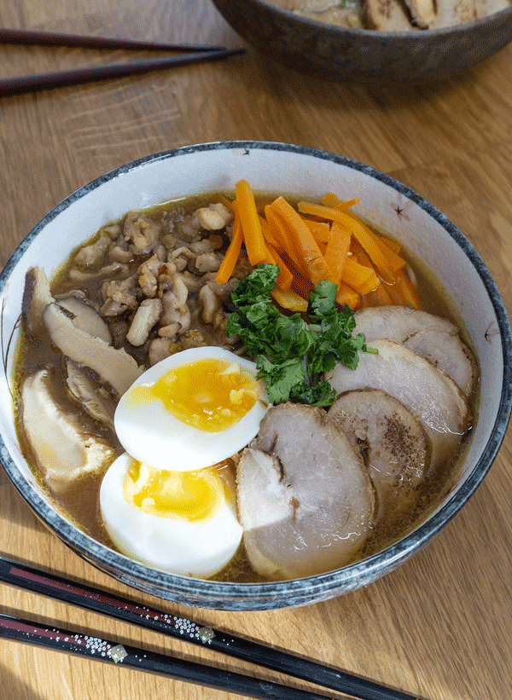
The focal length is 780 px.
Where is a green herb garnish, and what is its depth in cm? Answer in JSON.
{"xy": [294, 338], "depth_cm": 29.1}
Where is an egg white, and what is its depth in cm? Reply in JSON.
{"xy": [174, 433], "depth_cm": 28.3}
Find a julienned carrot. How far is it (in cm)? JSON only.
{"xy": [355, 231], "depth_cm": 32.5}
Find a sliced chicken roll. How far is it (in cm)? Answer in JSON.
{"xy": [302, 494], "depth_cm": 27.8}
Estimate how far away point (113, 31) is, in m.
0.440
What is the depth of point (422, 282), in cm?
32.9
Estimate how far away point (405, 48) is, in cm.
34.3
